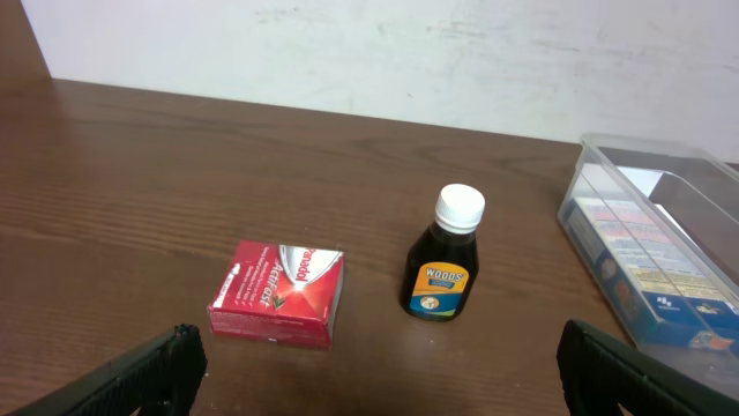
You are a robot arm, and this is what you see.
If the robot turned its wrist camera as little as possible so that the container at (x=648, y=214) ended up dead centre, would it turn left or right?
Right
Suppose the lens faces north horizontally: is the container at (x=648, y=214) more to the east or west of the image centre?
East
